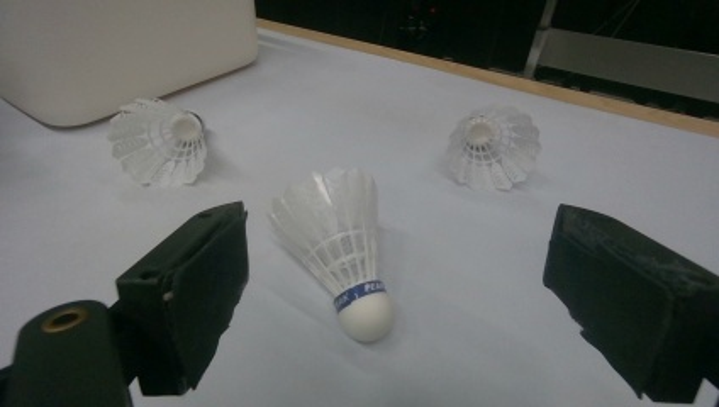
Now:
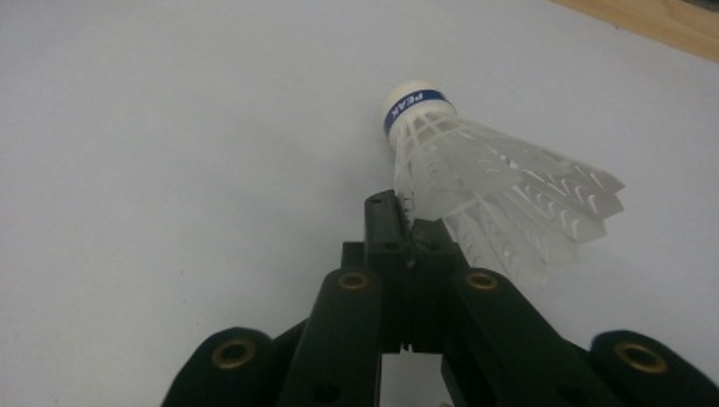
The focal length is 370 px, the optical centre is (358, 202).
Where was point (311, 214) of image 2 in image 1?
[411, 163]
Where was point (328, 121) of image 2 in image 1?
[414, 133]
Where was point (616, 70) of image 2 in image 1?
[567, 118]
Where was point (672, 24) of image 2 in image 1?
[607, 108]
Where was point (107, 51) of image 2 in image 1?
[305, 109]
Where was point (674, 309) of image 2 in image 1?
[603, 201]
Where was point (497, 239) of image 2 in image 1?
[503, 162]
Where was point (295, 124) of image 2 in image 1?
[398, 134]
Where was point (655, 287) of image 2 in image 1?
[593, 194]
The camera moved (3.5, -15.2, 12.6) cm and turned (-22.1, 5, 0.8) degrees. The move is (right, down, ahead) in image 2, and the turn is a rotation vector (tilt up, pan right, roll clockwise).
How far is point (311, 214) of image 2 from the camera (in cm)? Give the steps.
Same point in image 1: (411, 163)
Lens distortion: small
Without the rotation = (411, 163) rotated by (22.1, -5, -0.8) degrees = (381, 5)
Disparity in y = 5 - 214 = -209 px
Pixels from centre = 5 - 202 = -197 px
Depth = (focal length * move down - pixels from centre * move ahead) / disparity = (370 * (-15.2) - (-197) * 12.6) / (-209) = (-5624 - (-2482.2)) / (-209) = -3141.8 / (-209) = 15.0 cm
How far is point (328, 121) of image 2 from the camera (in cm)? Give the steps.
Same point in image 1: (414, 133)
Lens distortion: small
Without the rotation = (414, 133) rotated by (22.1, -5, -0.8) degrees = (385, -34)
Disparity in y = -34 - 121 = -155 px
Pixels from centre = -34 - 202 = -236 px
Depth = (focal length * move down - pixels from centre * move ahead) / disparity = (370 * (-15.2) - (-236) * 12.6) / (-155) = (-5624 - (-2973.6)) / (-155) = -2650.4 / (-155) = 17.1 cm
